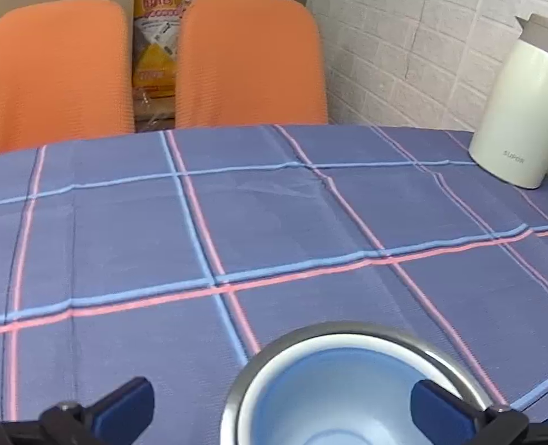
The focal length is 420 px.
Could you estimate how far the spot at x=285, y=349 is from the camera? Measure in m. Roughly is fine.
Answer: approximately 0.20 m
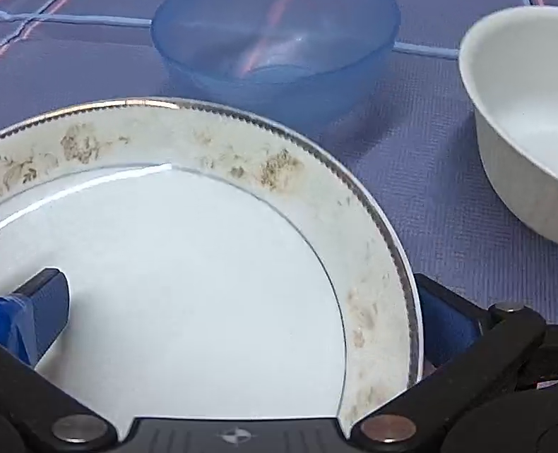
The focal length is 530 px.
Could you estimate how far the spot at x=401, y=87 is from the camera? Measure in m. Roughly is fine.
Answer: approximately 0.23 m
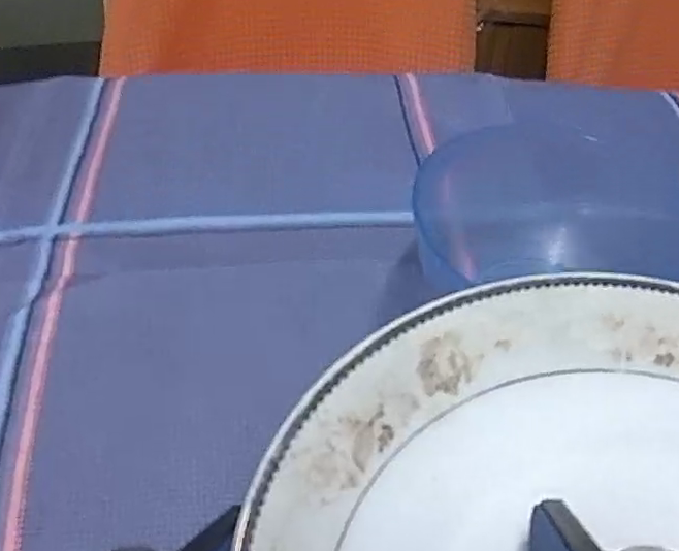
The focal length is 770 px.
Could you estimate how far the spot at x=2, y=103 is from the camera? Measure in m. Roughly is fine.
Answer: approximately 0.35 m
